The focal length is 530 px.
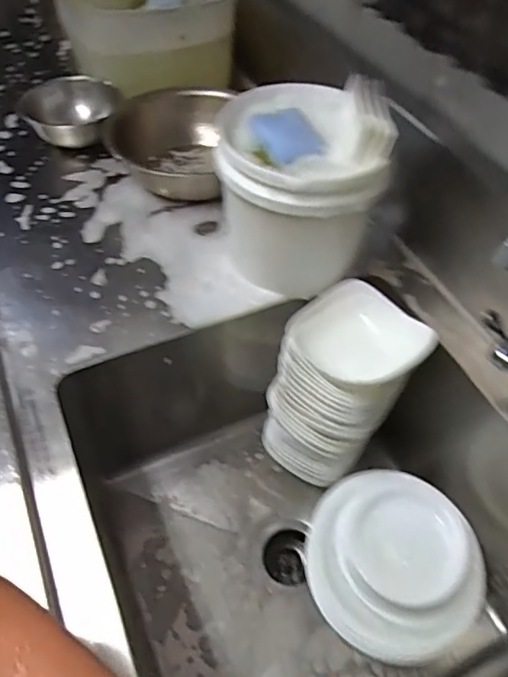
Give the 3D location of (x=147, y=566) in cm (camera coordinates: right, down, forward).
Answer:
(-15.9, 34.1, 79.7)

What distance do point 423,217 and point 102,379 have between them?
21.75 inches

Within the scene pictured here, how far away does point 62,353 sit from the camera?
0.658 m

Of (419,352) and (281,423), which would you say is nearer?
(419,352)

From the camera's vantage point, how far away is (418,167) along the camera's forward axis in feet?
2.707

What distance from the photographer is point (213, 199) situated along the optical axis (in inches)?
33.41

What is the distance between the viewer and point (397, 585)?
67.1 cm

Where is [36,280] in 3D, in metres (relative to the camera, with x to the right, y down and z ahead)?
(-0.302, -0.080, 0.745)

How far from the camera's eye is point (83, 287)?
737 millimetres

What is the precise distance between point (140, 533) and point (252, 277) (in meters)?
0.432

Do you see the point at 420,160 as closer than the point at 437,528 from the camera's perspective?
No

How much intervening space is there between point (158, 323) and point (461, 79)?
649mm

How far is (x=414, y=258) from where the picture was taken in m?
0.804

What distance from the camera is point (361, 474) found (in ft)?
2.532

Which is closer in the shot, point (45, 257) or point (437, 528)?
point (437, 528)

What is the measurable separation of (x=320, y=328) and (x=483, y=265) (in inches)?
11.97

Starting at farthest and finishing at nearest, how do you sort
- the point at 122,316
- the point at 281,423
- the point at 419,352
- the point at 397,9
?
the point at 281,423
the point at 122,316
the point at 419,352
the point at 397,9

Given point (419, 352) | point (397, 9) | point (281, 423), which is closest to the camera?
point (397, 9)

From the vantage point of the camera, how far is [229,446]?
91.3 cm

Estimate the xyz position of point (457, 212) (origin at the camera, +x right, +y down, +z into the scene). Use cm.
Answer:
(31.3, -19.4, 82.3)

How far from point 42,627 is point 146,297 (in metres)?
0.463

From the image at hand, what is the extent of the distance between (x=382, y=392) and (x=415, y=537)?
0.656ft

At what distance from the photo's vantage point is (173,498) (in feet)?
2.861
